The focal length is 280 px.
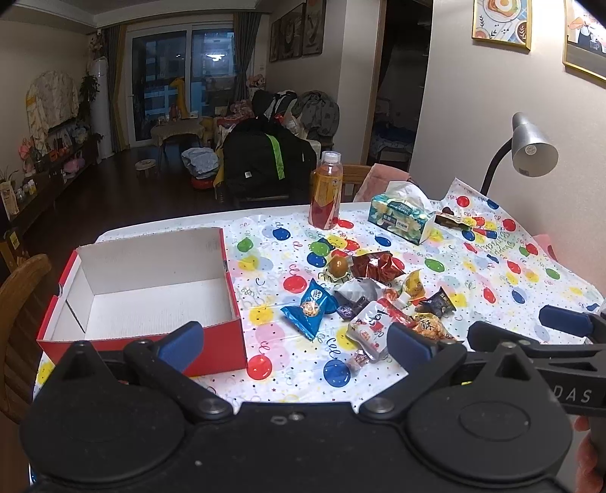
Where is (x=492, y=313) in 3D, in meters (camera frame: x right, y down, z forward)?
(0.404, 0.113, 0.478)

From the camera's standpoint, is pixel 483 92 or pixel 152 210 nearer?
pixel 483 92

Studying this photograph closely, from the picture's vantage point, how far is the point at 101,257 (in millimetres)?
411

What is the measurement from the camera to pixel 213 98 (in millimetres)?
4072

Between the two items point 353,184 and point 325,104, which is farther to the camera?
point 325,104

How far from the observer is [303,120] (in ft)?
6.754

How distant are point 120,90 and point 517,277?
5.260 meters

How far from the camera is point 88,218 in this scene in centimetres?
207.2

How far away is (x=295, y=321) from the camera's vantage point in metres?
0.432

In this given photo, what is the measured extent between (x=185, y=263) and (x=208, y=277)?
0.054 meters

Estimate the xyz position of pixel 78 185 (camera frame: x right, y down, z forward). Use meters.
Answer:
(-2.809, -0.932, 2.717)

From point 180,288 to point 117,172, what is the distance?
3.537m

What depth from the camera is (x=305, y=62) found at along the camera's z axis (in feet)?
7.983

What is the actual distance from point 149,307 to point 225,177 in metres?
1.685

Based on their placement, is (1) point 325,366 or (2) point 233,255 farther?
(2) point 233,255

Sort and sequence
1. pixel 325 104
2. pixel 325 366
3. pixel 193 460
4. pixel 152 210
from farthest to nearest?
pixel 152 210 → pixel 325 104 → pixel 325 366 → pixel 193 460

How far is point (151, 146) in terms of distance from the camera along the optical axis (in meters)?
3.941

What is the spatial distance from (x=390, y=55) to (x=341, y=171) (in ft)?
13.960

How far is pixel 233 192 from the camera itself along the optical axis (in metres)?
1.976

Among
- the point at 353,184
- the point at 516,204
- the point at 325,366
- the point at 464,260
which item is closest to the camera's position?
the point at 325,366

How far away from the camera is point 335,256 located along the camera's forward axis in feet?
1.819

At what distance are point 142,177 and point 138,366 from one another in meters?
3.432

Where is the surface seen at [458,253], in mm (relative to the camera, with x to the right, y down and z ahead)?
(408, -13, 637)
